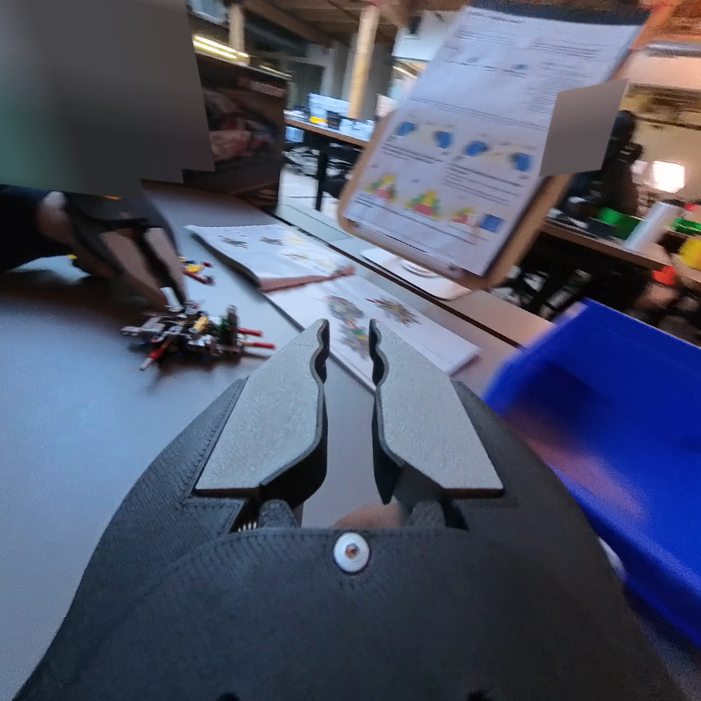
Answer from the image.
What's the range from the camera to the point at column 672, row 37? The camera is separated from the point at column 672, row 37 by 418.9 centimeters.
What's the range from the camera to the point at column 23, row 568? The camera is separated from the point at column 23, row 568 by 15.5 centimeters.
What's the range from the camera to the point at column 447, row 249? The camera is separated from the point at column 447, row 249 by 48.0 centimeters.
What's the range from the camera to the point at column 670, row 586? The camera is separated from the point at column 670, row 586 by 17.7 centimeters.
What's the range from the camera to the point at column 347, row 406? The camera is separated from the point at column 347, row 406 by 29.0 centimeters.
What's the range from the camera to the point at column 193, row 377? The camera is separated from the point at column 193, row 377 by 27.9 centimeters.
